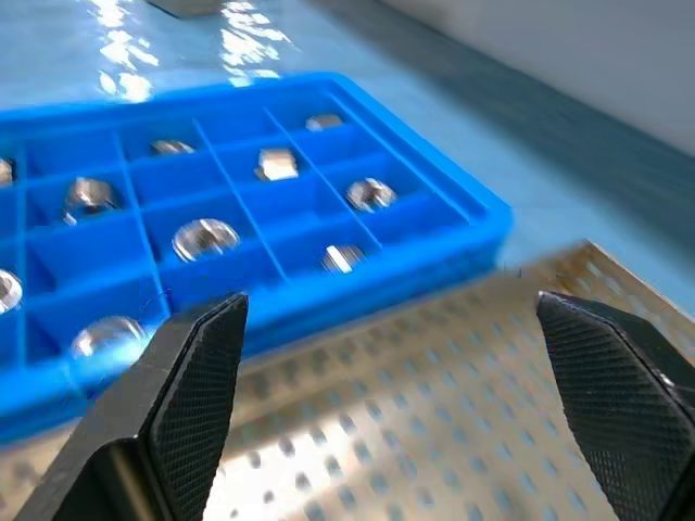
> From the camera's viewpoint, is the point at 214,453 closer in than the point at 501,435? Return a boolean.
true
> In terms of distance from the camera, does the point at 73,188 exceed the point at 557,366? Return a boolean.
true
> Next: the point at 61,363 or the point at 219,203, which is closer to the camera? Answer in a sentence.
Between the point at 61,363 and the point at 219,203, the lens is nearest to the point at 61,363.
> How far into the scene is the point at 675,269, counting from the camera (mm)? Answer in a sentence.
The distance from the camera to the point at 675,269 is 273 millimeters.
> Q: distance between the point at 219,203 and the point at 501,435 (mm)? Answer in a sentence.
The Euclidean distance from the point at 219,203 to the point at 501,435 measures 197 millimeters.
